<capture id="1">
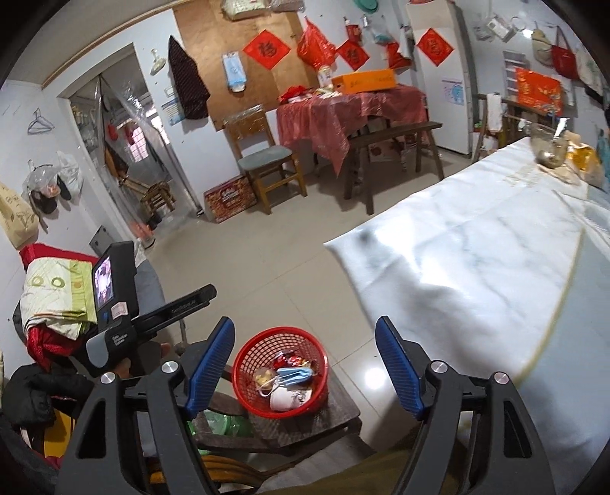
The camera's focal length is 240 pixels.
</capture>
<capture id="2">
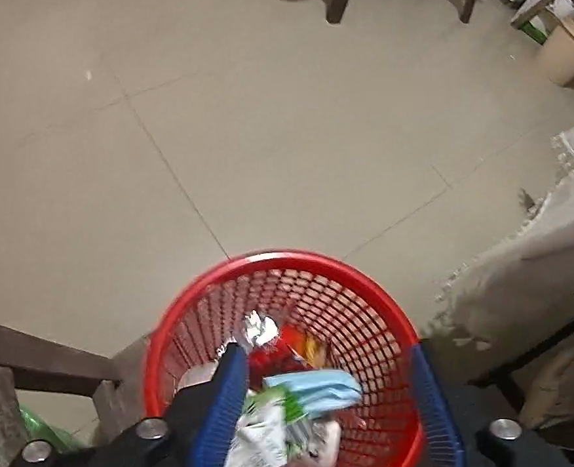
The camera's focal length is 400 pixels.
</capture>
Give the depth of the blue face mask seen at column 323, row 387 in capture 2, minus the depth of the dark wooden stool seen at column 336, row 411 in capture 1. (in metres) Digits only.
-0.20
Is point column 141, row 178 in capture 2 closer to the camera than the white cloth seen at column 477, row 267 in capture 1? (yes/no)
no
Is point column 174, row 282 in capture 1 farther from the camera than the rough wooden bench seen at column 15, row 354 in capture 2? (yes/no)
yes
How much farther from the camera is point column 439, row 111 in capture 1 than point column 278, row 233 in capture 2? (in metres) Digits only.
1.03
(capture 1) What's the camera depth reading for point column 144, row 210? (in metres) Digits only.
2.52
